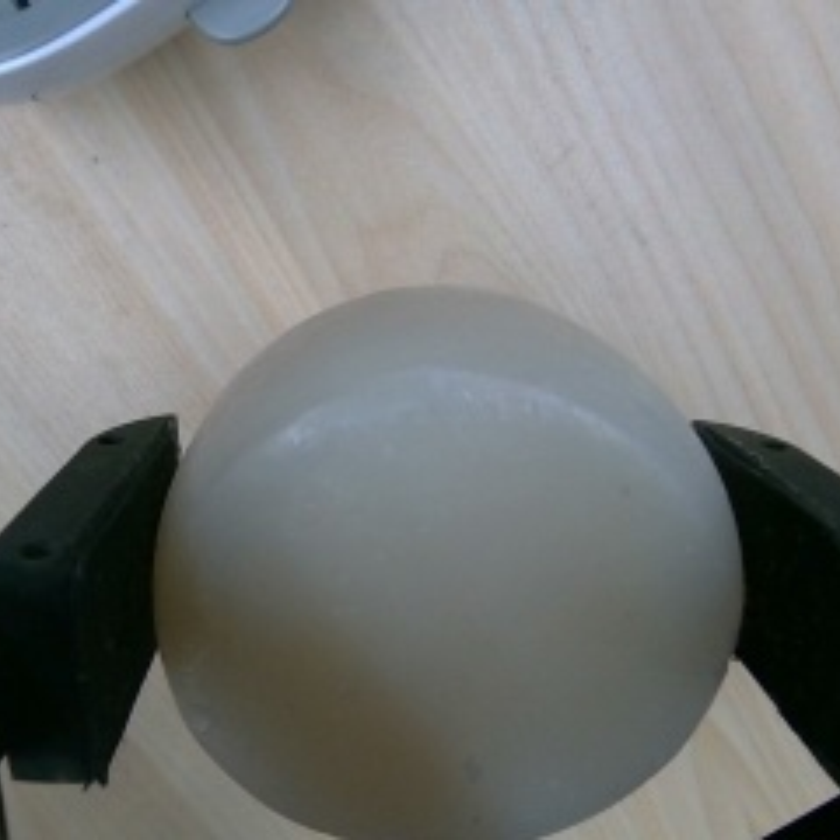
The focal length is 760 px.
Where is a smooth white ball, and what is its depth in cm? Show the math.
Location: (449, 547)
Edge pixels: (159, 563), (736, 563)
Size in pixels = 736 - 159 = 577 px
Real size ≈ 6.1 cm
Distance from the camera = focal length × real size / size in pixels = 760 × 6.1 / 577 = 8.0 cm
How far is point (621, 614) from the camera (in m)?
0.077
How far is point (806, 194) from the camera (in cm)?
19.6
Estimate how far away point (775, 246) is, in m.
0.199
